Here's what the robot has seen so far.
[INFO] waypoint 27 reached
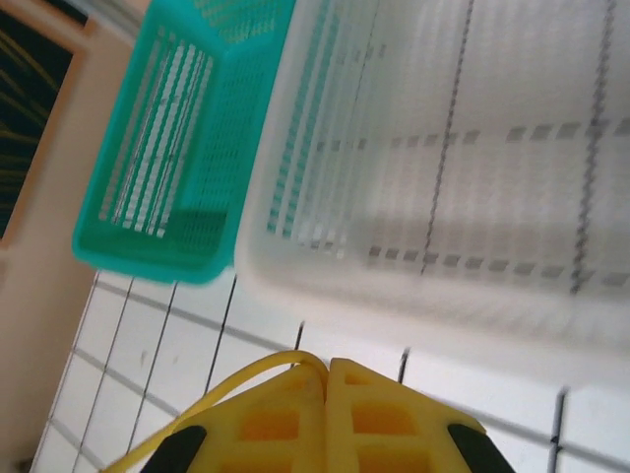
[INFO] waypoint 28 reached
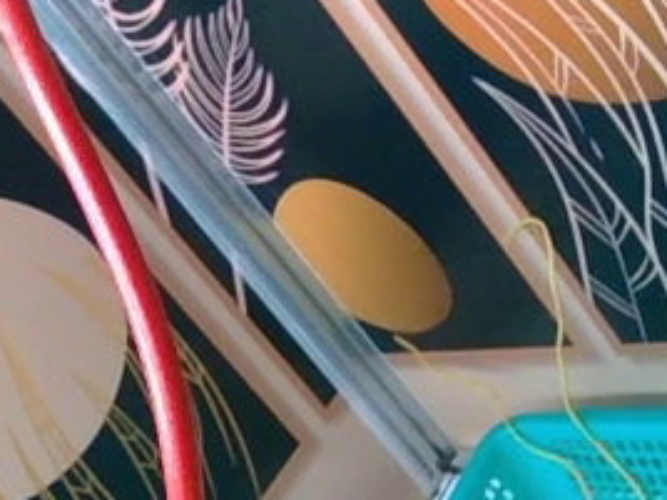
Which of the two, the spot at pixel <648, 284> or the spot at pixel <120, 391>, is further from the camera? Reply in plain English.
The spot at pixel <120, 391> sits farther back.

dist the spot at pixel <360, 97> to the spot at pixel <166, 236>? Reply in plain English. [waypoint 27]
They're about 11.4 inches apart.

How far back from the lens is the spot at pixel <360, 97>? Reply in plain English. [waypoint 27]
Maybe 13.7 inches.

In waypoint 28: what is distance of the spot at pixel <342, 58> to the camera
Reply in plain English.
Close to 28.0 inches.

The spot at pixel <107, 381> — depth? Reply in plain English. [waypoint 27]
About 19.6 inches.

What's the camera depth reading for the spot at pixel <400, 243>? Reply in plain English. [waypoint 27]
It's roughly 12.1 inches from the lens.

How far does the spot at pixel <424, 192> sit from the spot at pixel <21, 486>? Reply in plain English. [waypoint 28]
That's roughly 15.5 inches.

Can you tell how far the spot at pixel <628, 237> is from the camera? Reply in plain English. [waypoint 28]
The camera is 27.3 inches from the spot at pixel <628, 237>.

